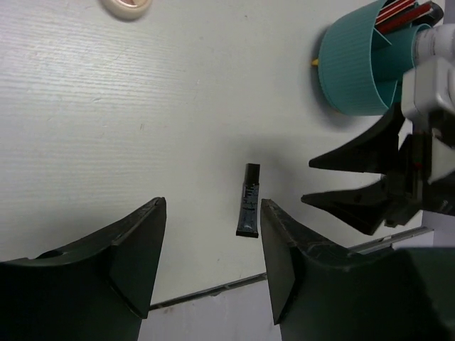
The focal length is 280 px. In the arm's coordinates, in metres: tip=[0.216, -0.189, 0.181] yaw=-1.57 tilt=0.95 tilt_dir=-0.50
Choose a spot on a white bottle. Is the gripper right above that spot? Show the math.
White bottle: pixel (436, 40)
Where the gripper would land: (127, 177)
Offset right in the picture ≈ 0.294 m
Offset up in the picture ≈ 0.149 m
Picture right, in the arm's axes = (cos(yaw), sin(yaw)) = (cos(-1.57), sin(-1.57)) = (0.001, -1.000)
Picture up, in the arm's axes = (-sin(yaw), cos(yaw)) = (1.000, 0.001)
Move = offset right × picture right + offset up × picture up = 0.294 × (0.001, -1.000) + 0.149 × (1.000, 0.001) = (0.149, -0.294) m
New position = tip + move = (0.216, -0.189) + (0.149, -0.294) = (0.365, -0.483) m
Length of the move = √(0.149² + (-0.294)²) = 0.330 m
Lined up (within 0.02 m)? 0.330 ≥ 0.02, so no
